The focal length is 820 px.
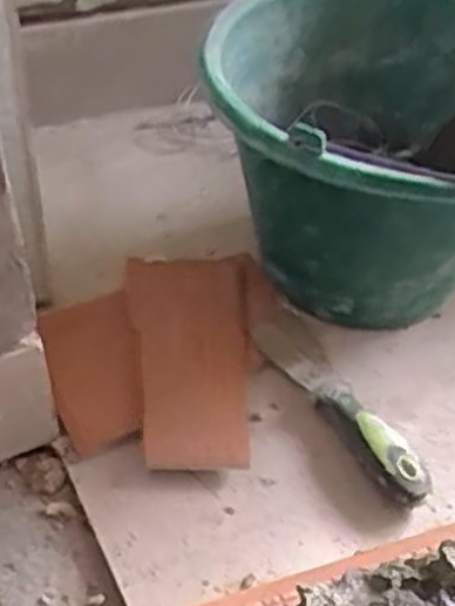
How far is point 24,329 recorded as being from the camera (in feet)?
1.515

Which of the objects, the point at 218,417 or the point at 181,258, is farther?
the point at 181,258

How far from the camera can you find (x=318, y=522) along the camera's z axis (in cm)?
51.0

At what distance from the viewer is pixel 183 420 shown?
55.1 cm

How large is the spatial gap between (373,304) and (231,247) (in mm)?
135

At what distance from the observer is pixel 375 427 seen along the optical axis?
0.529 metres

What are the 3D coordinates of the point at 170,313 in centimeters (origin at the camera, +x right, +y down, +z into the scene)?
(-4.1, 0.8, 60.3)

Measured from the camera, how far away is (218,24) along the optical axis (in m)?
0.556

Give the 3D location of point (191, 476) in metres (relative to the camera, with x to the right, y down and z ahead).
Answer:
(-0.023, 0.113, 0.529)

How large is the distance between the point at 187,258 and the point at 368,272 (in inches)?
6.20

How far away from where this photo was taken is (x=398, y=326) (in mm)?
613

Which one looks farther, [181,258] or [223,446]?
[181,258]

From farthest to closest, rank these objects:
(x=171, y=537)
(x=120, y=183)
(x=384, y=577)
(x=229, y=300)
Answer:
(x=120, y=183)
(x=229, y=300)
(x=171, y=537)
(x=384, y=577)

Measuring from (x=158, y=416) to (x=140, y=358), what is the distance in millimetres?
52

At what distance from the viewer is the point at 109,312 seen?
62.6cm

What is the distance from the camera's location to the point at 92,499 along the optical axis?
517mm

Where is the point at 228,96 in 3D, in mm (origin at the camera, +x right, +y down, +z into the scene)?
(1, -125, 520)

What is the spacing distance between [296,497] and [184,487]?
0.072 meters

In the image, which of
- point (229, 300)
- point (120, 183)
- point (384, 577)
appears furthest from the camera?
point (120, 183)

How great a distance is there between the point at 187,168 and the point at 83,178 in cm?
9.0

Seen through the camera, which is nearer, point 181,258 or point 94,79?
point 181,258

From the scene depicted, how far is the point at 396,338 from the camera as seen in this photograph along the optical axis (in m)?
0.616

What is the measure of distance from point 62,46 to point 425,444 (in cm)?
46.3
